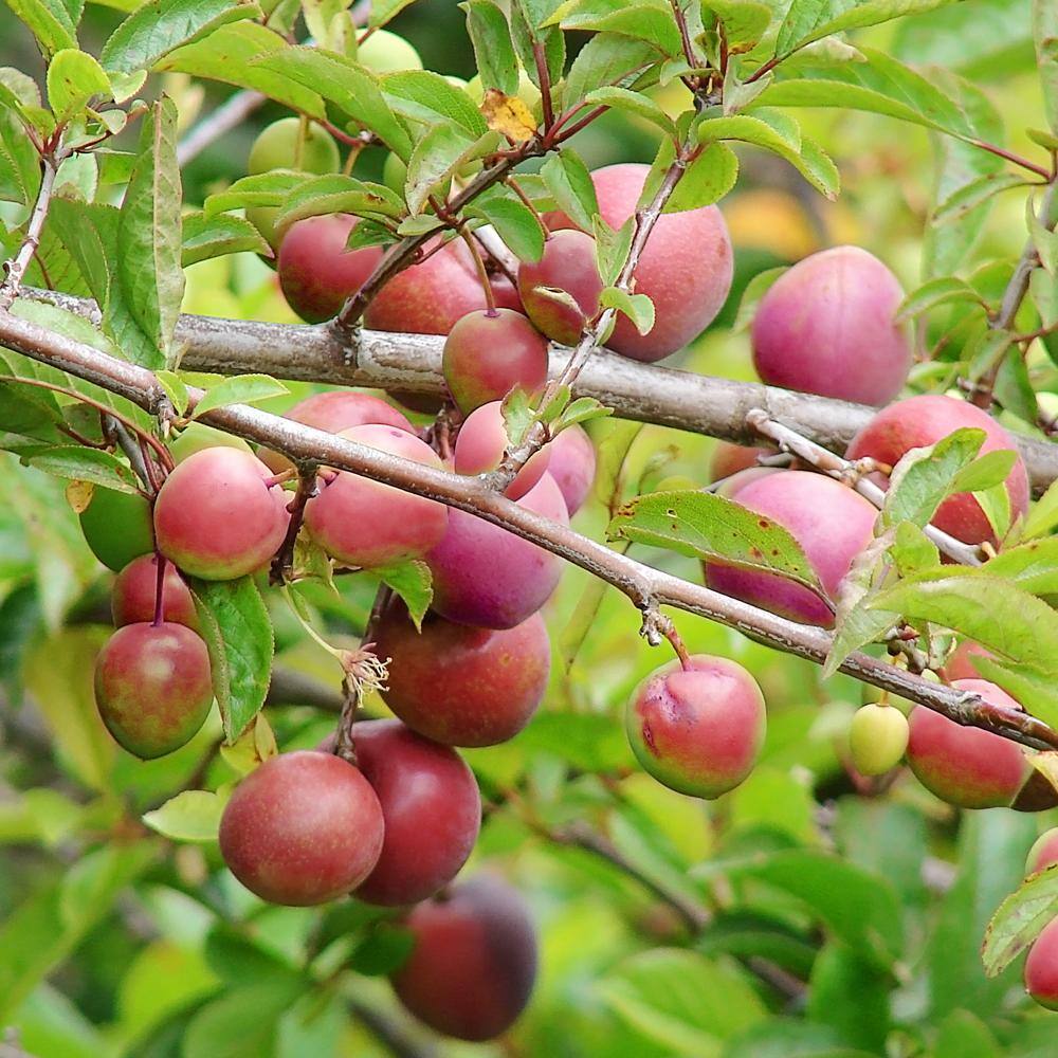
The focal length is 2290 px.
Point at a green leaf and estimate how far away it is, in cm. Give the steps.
Pixel: (154, 235)
Opposite edges: (150, 366), (163, 97)
Size in pixels = √((163 − 150)² + (366 − 97)²) = 269 px
Real size ≈ 4.4 cm
Distance from the camera = focal length × real size ÷ size in pixels = 2290 × 4.4 ÷ 269 = 37.5 cm
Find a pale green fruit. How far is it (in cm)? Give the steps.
Pixel: (877, 739)
Opposite edges: (870, 774), (885, 706)
Size in pixels = √((885 − 870)² + (774 − 706)²) = 70 px
Real size ≈ 1.2 cm
Distance from the camera = focal length × real size ÷ size in pixels = 2290 × 1.2 ÷ 70 = 39.3 cm
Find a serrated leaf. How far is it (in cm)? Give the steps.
Pixel: (712, 532)
Opposite edges: (621, 509), (814, 570)
Size in pixels = √((814 − 621)² + (570 − 509)²) = 202 px
Real size ≈ 3.4 cm
Distance from the camera = focal length × real size ÷ size in pixels = 2290 × 3.4 ÷ 202 = 38.5 cm
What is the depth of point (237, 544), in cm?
36.7
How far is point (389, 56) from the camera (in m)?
0.479
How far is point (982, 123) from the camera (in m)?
0.500
